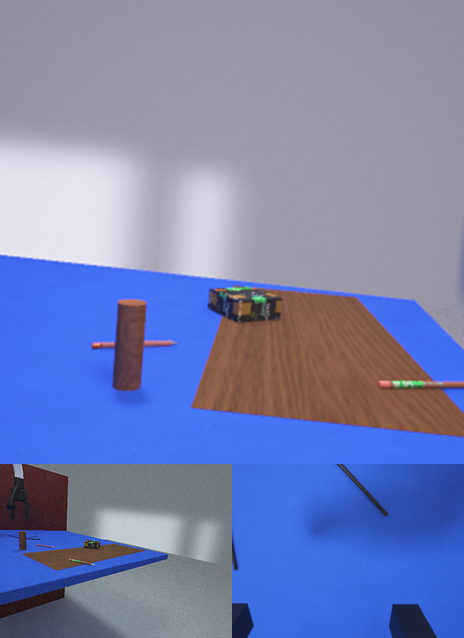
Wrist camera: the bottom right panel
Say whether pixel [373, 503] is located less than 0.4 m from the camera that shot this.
yes
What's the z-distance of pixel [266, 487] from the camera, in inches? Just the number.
6.2
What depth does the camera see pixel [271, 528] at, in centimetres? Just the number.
17.3
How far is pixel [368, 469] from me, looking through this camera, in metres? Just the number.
0.158
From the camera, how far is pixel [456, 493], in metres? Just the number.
0.172
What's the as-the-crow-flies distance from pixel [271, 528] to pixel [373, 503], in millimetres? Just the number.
101
